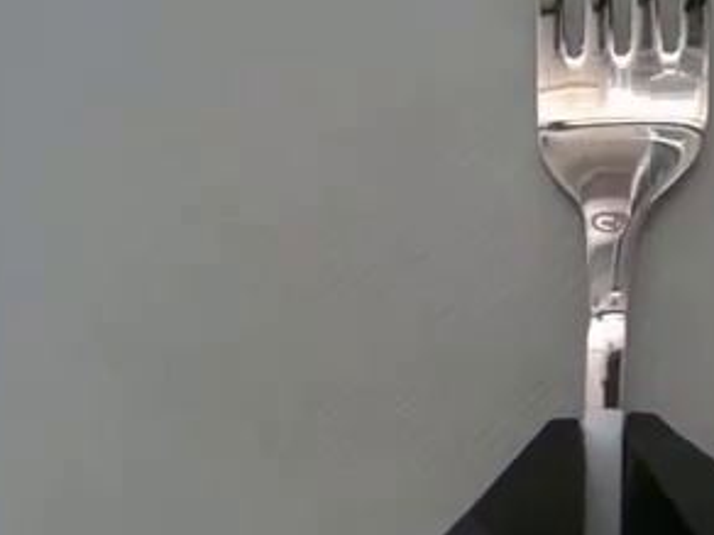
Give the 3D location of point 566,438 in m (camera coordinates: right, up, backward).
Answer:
(0.025, -0.021, -0.093)

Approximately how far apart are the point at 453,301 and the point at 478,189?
1.7cm

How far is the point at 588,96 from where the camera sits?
0.109 metres

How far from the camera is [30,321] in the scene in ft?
0.438

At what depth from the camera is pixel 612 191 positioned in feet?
0.348

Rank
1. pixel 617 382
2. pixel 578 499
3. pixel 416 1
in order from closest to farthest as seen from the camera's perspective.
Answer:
pixel 578 499 → pixel 617 382 → pixel 416 1

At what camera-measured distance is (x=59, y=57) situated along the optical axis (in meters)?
0.141

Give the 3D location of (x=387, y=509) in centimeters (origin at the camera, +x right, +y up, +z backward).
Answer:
(0.4, -3.4, -11.3)

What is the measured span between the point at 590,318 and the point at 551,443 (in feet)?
0.072

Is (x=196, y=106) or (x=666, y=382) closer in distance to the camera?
(x=666, y=382)

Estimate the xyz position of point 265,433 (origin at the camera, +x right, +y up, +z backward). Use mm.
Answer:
(-13, -24, -120)

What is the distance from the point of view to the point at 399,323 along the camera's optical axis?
0.384 ft

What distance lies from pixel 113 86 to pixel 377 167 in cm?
4.5

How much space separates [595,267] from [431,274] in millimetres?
24

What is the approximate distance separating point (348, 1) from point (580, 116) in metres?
0.042

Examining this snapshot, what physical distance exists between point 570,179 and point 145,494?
77 mm

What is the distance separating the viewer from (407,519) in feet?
0.365

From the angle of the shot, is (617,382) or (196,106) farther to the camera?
(196,106)

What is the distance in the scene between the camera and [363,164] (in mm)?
123

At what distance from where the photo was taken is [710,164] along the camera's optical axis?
10.8 cm

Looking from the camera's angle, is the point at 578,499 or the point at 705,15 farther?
the point at 705,15

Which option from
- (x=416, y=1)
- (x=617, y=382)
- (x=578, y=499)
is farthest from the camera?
(x=416, y=1)

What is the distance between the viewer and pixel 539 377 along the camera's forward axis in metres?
0.109
